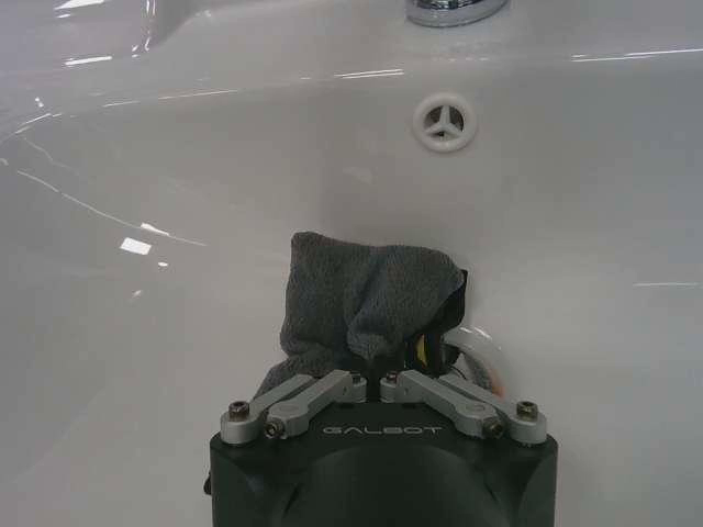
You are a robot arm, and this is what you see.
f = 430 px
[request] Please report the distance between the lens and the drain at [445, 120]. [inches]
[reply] 7.6 in
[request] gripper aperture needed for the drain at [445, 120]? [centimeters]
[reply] 2.8 cm
